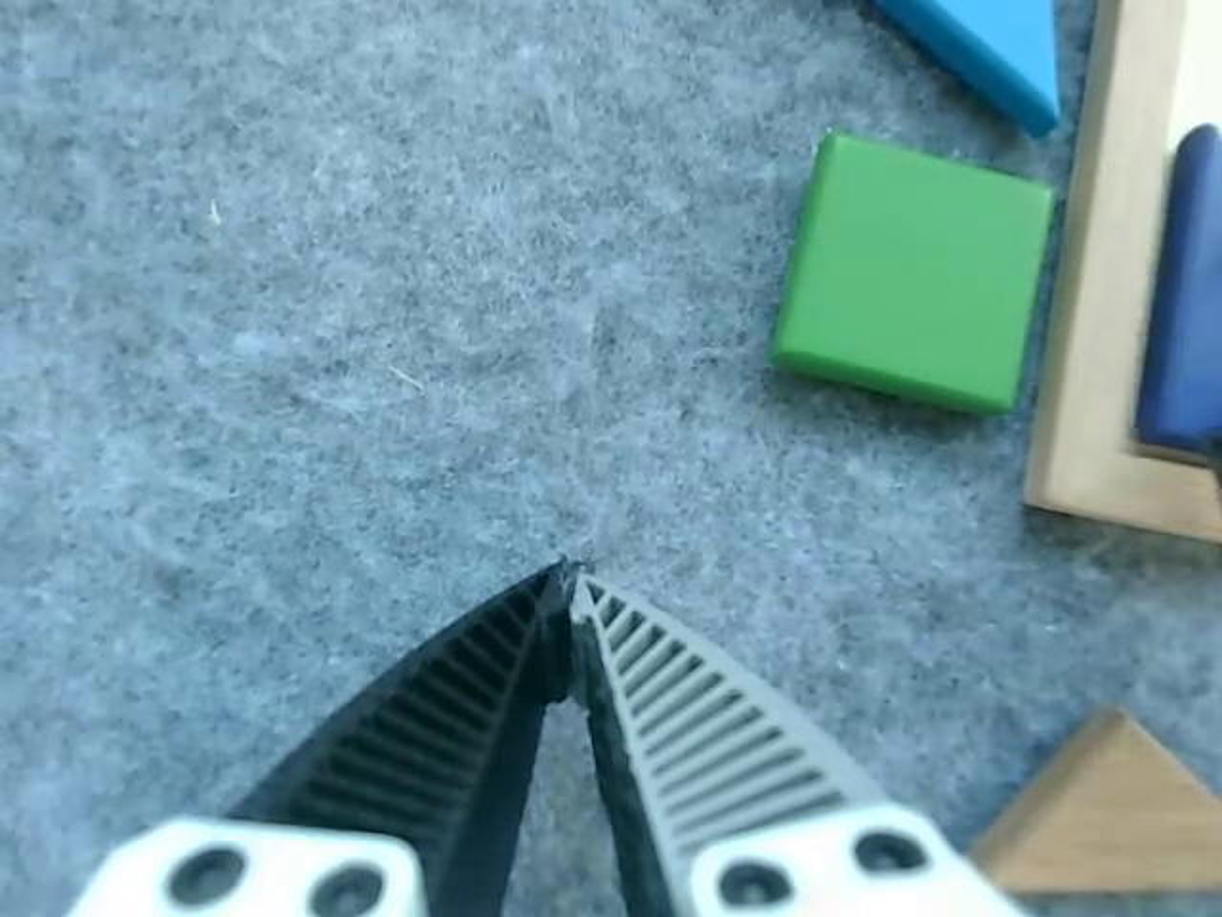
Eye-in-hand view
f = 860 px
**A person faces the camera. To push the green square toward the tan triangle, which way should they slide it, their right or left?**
Left.

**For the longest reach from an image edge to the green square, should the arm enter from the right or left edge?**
Left.

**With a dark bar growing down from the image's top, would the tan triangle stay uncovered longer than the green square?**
Yes.

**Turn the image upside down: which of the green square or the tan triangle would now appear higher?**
The tan triangle.

